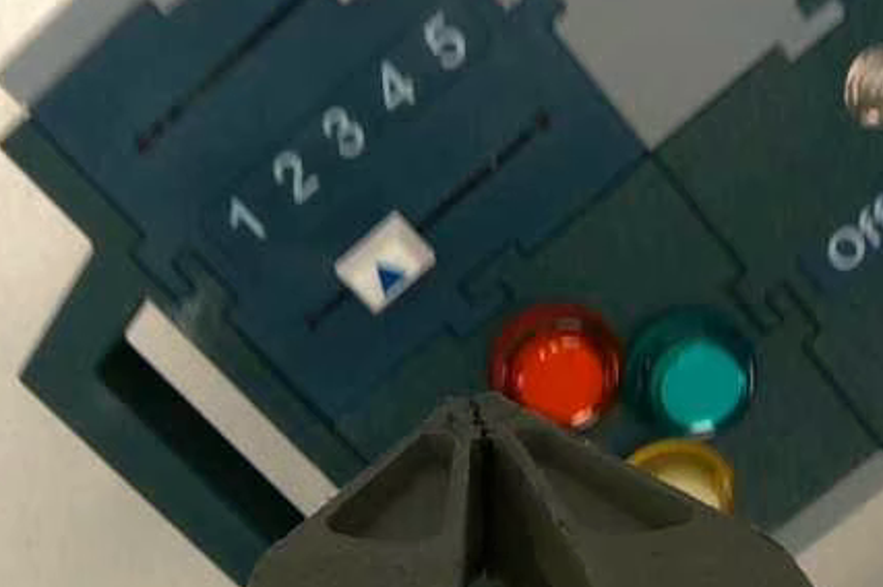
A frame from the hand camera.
distance from camera to the bottom slider: 20.4 centimetres
width of the bottom slider in scene: 2.0 centimetres
